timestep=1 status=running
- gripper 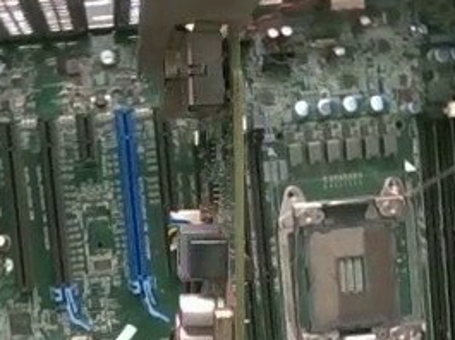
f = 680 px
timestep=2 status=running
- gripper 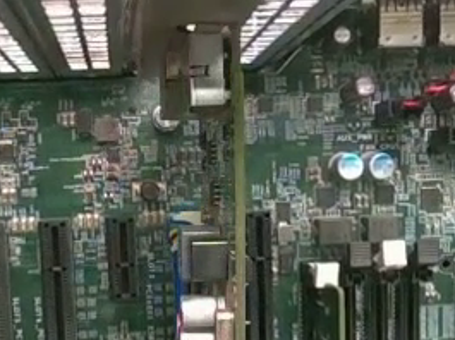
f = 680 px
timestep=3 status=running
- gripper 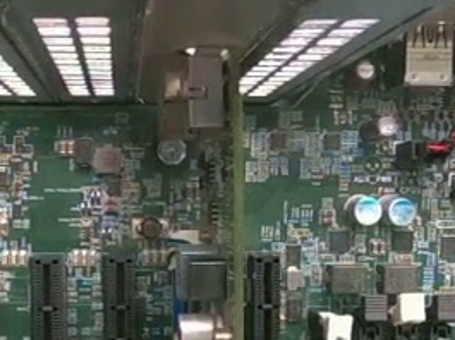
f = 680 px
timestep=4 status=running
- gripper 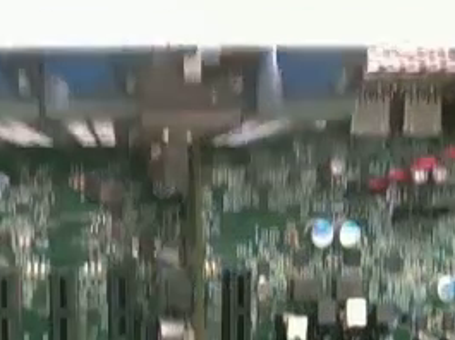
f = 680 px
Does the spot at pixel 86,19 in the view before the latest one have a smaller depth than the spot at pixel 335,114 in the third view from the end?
yes
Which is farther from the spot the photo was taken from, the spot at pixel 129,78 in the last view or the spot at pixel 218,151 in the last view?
spot at pixel 218,151 in the last view
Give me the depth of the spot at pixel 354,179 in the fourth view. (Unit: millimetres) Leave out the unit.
249
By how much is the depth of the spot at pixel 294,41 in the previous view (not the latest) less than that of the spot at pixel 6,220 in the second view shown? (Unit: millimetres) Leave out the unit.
80
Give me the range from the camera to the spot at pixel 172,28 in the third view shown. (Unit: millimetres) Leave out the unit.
108
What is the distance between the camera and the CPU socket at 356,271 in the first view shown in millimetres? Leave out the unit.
378
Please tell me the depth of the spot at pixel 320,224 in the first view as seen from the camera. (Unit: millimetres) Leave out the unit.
374
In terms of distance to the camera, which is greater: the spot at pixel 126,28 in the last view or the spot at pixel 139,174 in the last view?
spot at pixel 139,174 in the last view
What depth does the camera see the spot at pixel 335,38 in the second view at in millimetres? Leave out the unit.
212
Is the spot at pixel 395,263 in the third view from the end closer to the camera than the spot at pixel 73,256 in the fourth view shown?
yes
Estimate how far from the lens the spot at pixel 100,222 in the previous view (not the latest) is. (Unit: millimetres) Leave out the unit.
192
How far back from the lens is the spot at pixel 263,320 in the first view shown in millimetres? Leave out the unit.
367
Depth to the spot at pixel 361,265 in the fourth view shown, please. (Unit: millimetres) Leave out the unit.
249
